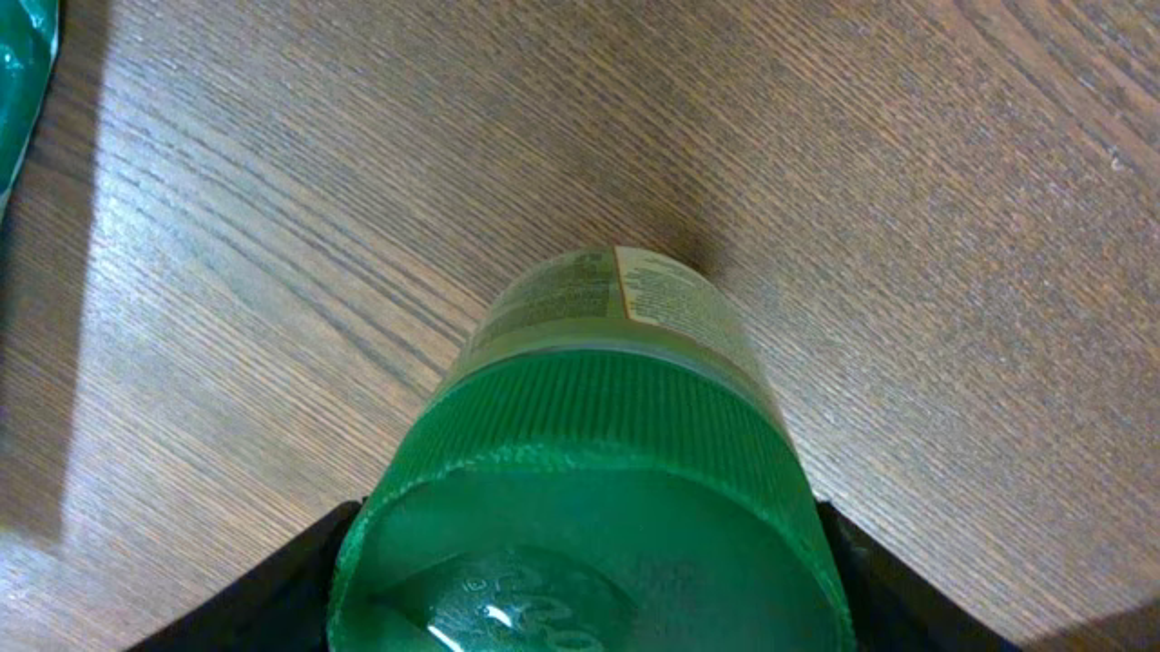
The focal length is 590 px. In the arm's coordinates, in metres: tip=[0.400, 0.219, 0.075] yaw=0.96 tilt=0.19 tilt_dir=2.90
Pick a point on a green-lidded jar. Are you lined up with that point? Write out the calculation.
Green-lidded jar: pixel (586, 522)
Going straight down, the gripper lands at: (573, 539)
Error right in the image ~ 0.003 m
Error up in the image ~ 0.018 m
Image right, in the arm's axes = (cos(yaw), sin(yaw)) = (cos(0.96), sin(0.96)) = (0.574, 0.819)
Image up, in the arm's axes = (-sin(yaw), cos(yaw)) = (-0.819, 0.574)
Move = error right * image right + error up * image up = 0.003 * (0.574, 0.819) + 0.018 * (-0.819, 0.574) = (-0.013, 0.013) m
Target = tip + move = (0.400, 0.219) + (-0.013, 0.013) = (0.387, 0.232) m
Distance to move = sqrt((-0.013)**2 + 0.013**2) = 0.018 m
Lined up (within 0.02 m)? 0.018 < 0.02, so yes
